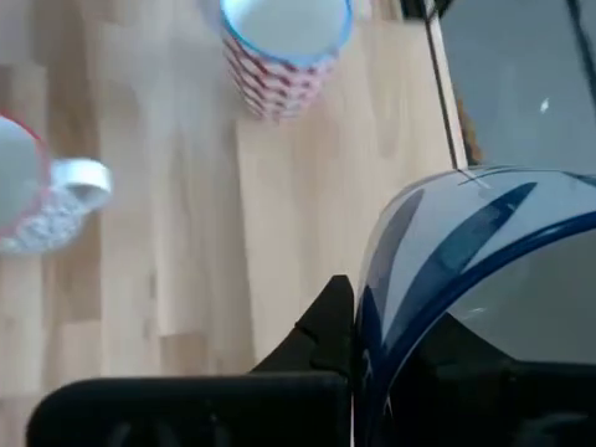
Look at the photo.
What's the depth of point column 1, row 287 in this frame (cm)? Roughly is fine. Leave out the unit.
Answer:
33
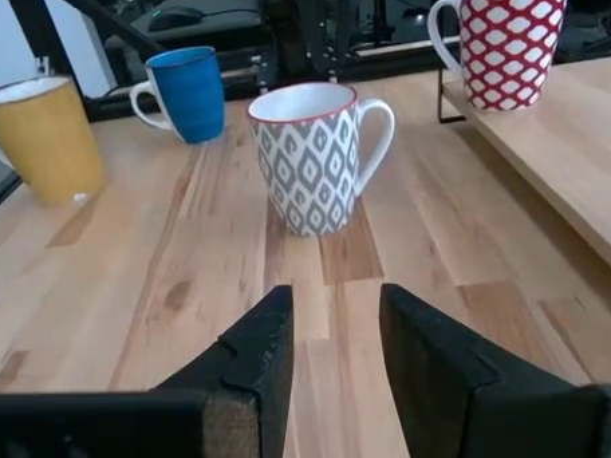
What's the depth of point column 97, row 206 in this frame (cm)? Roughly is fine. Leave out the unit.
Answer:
46
